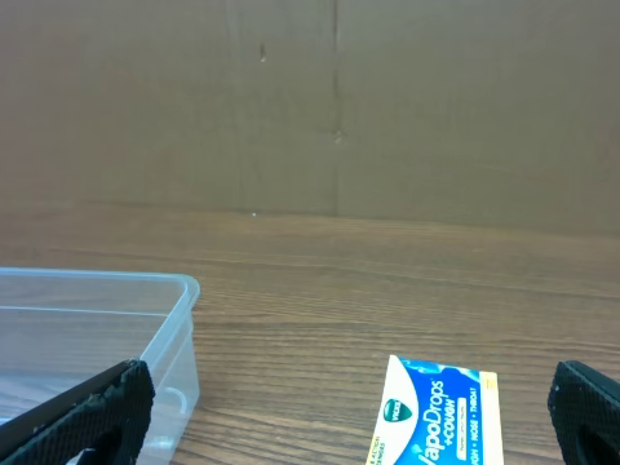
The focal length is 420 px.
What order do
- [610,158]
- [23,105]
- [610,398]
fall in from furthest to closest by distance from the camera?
[23,105], [610,158], [610,398]

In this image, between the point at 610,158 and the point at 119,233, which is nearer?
the point at 610,158

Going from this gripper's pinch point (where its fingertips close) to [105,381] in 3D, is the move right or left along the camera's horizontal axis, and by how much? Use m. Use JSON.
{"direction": "left", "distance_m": 0.047}

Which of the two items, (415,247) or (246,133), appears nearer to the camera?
(415,247)

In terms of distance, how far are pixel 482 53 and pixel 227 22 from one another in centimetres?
33.2

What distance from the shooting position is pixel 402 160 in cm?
58.6

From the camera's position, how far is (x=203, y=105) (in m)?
0.618

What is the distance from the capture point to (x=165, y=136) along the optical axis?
25.68 inches

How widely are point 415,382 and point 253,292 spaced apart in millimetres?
221

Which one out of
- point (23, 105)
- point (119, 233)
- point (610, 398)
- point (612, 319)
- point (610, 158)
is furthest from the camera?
point (23, 105)

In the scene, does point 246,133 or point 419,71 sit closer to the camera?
point 419,71

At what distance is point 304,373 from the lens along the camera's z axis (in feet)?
1.157

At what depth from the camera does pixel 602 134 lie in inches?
19.94

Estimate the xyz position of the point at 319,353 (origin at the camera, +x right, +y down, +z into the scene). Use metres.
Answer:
(0.010, 0.107, 0.374)

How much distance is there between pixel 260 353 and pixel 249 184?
13.21 inches

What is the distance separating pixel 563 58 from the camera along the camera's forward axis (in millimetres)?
482

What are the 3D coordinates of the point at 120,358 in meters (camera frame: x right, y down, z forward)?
(-0.155, 0.104, 0.359)

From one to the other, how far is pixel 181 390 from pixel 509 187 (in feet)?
1.598

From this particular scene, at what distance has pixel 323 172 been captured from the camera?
0.622m

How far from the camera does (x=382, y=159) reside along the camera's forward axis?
23.30 inches

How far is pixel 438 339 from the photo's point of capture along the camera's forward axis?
38.1cm

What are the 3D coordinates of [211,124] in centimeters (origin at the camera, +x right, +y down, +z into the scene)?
(-14.3, -15.9, 62.9)

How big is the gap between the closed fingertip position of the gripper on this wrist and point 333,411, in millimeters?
244

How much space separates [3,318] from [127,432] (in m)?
0.347

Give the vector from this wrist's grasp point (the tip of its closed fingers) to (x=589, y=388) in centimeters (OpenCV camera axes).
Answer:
(4.5, -0.5, -2.0)

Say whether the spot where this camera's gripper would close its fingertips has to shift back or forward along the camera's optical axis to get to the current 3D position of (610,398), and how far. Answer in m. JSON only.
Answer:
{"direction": "back", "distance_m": 0.026}

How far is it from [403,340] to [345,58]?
0.369 meters
